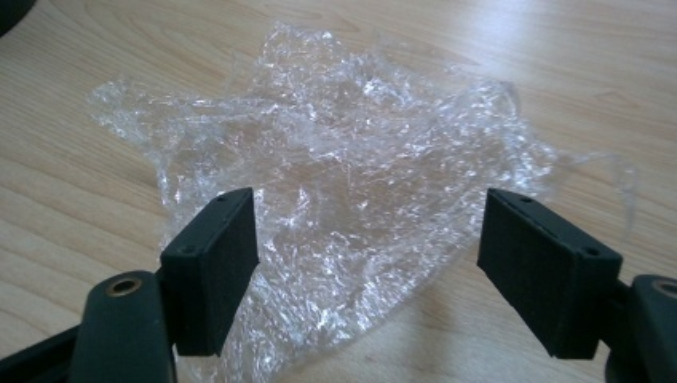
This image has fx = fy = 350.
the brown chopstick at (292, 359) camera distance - not in the image
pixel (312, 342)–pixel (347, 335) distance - 1 centimeter
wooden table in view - 1
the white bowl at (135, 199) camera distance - not in view
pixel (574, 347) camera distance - 7 centimeters
